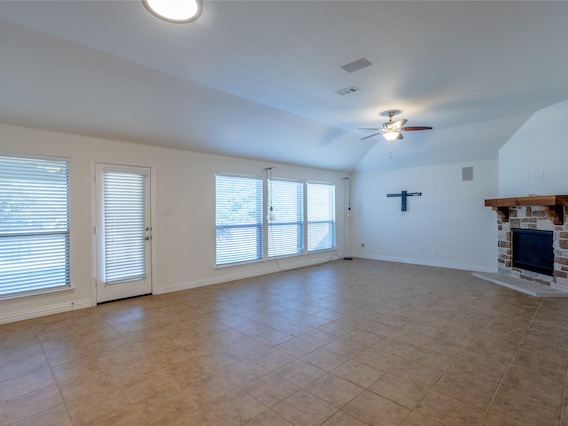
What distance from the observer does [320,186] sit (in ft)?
26.0

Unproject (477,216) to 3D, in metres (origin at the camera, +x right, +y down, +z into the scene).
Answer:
(4.20, 0.08, 6.63)

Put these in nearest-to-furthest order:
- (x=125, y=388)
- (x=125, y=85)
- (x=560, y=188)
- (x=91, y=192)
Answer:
1. (x=125, y=388)
2. (x=125, y=85)
3. (x=91, y=192)
4. (x=560, y=188)

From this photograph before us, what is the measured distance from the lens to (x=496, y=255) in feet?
20.9

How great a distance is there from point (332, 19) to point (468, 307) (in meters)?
4.07

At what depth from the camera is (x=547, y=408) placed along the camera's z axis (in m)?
2.13

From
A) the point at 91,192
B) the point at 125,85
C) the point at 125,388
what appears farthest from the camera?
the point at 91,192

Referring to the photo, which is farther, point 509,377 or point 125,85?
point 125,85

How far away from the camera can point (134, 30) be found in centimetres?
252

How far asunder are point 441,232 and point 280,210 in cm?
385

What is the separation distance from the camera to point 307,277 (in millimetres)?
6132

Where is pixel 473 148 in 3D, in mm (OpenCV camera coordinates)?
(3921, -1339, 6327)

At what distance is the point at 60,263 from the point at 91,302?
2.33 feet

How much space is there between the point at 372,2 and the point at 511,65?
85.4 inches

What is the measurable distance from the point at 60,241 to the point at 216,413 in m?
3.40

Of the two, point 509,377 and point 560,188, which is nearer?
point 509,377

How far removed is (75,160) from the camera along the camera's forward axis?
158 inches

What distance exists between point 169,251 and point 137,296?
857 mm

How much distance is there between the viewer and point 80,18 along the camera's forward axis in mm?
2354

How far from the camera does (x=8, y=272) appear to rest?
3.54m

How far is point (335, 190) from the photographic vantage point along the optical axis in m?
8.32

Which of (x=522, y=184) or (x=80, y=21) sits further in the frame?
(x=522, y=184)

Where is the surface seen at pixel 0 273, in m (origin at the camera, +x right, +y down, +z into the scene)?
(-3.52, 0.75, 3.49)
